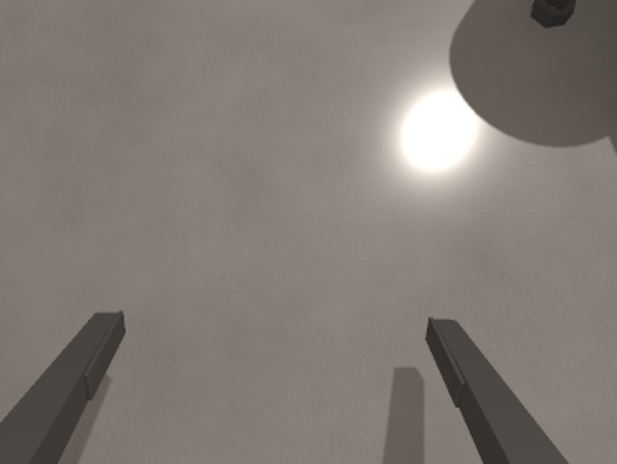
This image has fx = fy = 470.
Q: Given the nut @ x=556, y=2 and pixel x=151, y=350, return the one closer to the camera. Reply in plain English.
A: Pixel x=151, y=350 is nearer.
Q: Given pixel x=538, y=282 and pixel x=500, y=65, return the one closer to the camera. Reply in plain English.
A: Pixel x=538, y=282 is nearer.
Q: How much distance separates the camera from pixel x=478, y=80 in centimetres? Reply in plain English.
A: 17.1 centimetres.
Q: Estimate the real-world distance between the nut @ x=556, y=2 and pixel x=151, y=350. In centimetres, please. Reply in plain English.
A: Straight line: 19.2 centimetres.
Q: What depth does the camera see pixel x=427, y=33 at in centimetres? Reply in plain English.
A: 17.6 centimetres.
